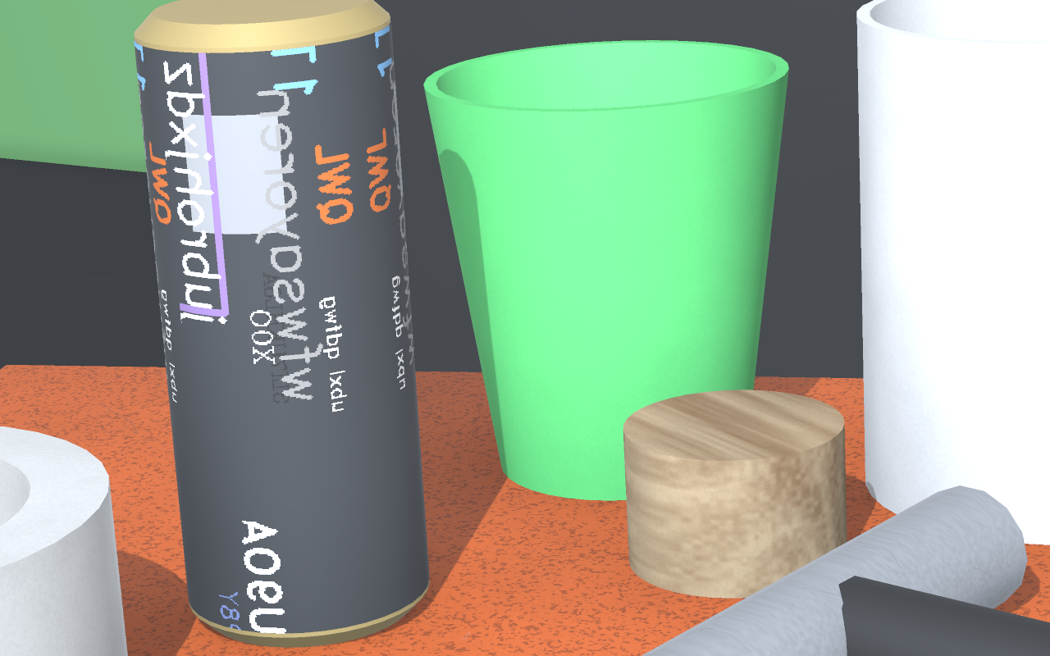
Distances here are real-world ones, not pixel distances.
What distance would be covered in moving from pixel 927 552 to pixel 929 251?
0.087 meters

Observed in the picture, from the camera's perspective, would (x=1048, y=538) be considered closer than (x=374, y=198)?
No

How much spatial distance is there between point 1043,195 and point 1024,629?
12.2 cm

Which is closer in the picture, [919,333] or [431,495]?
[919,333]

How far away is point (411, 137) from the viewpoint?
103.5 cm

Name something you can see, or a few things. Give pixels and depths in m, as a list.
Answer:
- cup [608, 236]: 0.602 m

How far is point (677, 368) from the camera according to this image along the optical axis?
0.618 meters

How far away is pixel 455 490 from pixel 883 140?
0.457ft

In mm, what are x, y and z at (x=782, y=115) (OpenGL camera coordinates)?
(62, 51, -625)

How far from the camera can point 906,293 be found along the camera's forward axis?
1.939ft

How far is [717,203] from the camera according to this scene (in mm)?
607

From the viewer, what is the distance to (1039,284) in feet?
1.871

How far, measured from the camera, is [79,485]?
20.33 inches

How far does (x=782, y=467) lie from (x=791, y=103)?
1.490 feet

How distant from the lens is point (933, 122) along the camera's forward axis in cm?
57.3

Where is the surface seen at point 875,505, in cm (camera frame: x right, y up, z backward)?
(8.3, -4.2, -61.7)

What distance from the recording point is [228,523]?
0.545m

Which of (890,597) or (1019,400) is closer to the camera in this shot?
(890,597)
